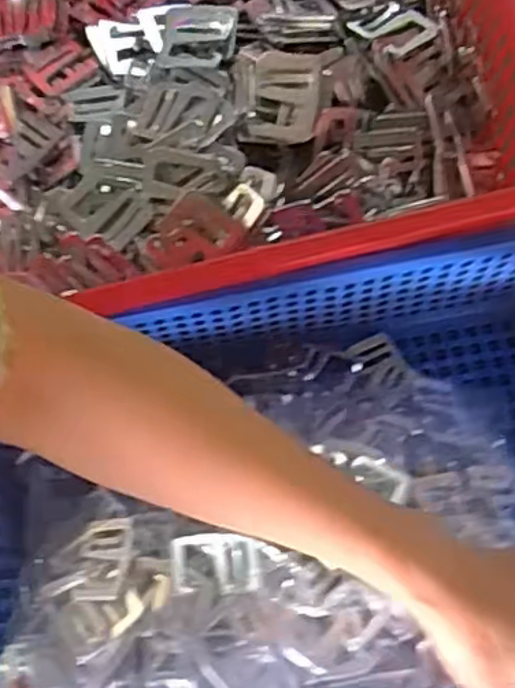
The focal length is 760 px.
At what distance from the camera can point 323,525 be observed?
36.1 cm

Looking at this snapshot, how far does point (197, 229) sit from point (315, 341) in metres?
0.127

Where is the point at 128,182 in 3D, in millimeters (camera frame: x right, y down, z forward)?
(-99, -124, 572)

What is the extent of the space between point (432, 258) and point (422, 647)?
9.35 inches

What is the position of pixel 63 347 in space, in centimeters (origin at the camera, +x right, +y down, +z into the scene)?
(-8.1, 0.1, 31.3)

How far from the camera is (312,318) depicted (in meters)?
0.574

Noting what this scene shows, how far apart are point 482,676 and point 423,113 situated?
1.294 ft

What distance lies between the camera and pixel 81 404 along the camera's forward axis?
0.319 meters

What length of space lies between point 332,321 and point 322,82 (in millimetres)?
176

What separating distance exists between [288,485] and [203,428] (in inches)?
1.91

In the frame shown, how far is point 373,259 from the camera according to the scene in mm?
514

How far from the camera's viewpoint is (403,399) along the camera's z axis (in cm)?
57.5

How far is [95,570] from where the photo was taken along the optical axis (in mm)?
475

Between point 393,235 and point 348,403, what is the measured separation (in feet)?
0.431

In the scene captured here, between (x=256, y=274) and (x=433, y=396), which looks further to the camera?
(x=433, y=396)

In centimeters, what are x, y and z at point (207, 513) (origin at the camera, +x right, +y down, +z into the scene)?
(-2.4, 8.0, 36.8)

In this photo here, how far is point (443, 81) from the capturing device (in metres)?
0.624

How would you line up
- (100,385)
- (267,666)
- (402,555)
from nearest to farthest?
(100,385) < (402,555) < (267,666)

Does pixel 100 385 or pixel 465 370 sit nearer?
pixel 100 385

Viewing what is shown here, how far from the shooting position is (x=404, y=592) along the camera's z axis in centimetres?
36.8

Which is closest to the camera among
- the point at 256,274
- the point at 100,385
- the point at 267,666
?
the point at 100,385

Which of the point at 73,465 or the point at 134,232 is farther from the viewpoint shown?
the point at 134,232

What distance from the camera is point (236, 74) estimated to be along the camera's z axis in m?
0.595
